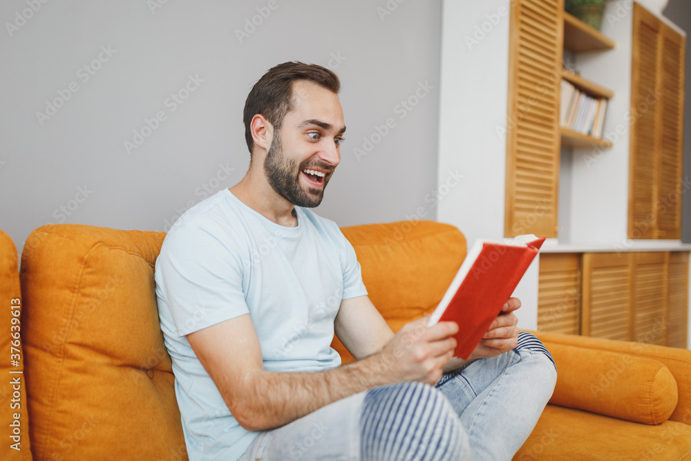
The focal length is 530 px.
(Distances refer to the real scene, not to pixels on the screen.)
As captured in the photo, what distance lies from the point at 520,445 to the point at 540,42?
71.3 inches

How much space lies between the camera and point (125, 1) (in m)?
1.37

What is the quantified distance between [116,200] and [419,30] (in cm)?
150

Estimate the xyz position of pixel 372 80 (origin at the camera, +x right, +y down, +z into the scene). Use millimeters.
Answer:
(108, -594, 2098)

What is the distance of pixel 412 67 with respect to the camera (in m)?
2.25

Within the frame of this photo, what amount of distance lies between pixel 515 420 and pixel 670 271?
2910mm

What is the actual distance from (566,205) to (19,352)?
9.78 ft

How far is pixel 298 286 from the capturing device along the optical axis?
43.8 inches

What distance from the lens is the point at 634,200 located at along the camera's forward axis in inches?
117

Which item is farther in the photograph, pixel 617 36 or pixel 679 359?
pixel 617 36

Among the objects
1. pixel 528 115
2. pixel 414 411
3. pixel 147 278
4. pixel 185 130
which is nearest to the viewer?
pixel 414 411

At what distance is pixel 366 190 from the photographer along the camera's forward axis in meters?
2.10

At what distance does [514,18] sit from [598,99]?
3.73 ft

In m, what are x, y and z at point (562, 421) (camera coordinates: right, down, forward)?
(0.56, 0.49, 1.37)

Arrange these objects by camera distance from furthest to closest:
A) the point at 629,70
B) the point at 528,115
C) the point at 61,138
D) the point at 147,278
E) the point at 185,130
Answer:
the point at 629,70, the point at 528,115, the point at 185,130, the point at 61,138, the point at 147,278

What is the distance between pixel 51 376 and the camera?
2.91 ft

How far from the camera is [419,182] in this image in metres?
2.30

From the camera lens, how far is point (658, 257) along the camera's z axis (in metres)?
3.15

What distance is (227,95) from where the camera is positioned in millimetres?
1611

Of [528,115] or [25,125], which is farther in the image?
[528,115]

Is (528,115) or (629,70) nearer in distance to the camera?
(528,115)

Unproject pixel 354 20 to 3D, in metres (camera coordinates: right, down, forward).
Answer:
(0.04, -0.80, 2.03)

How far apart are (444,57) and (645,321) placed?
78.7 inches
